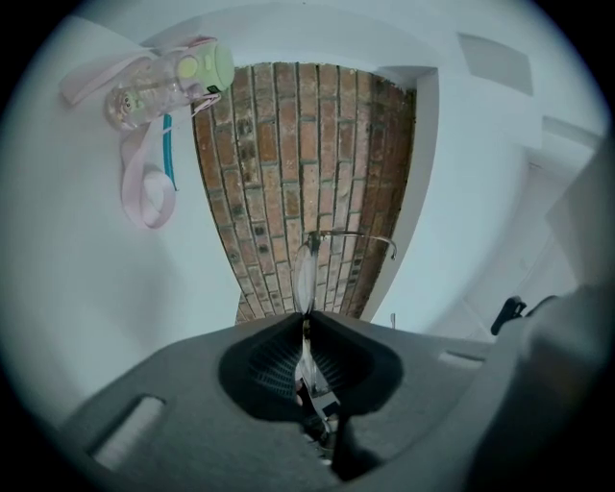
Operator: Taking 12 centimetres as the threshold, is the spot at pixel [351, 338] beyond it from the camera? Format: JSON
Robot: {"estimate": false}
